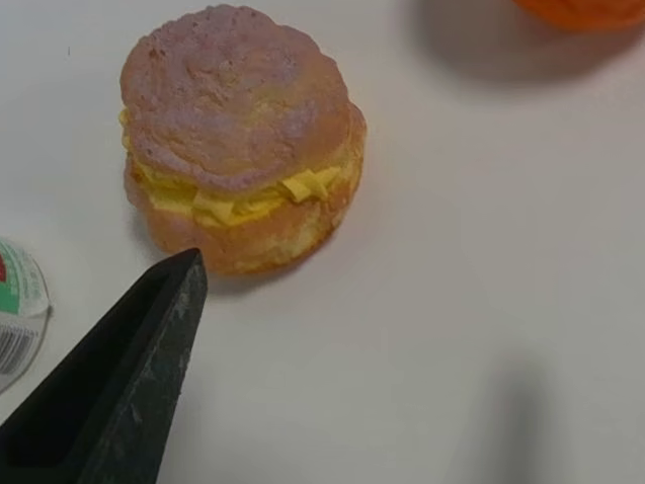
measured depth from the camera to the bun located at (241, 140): 177 mm.
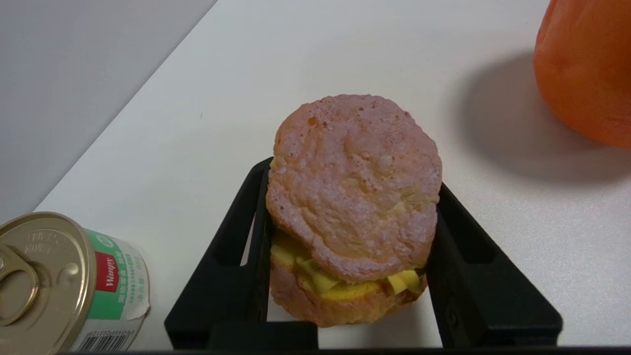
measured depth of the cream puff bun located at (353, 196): 83 mm.
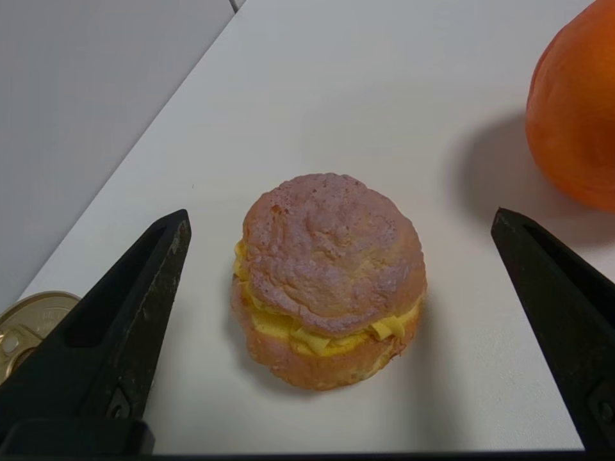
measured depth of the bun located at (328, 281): 127 mm.
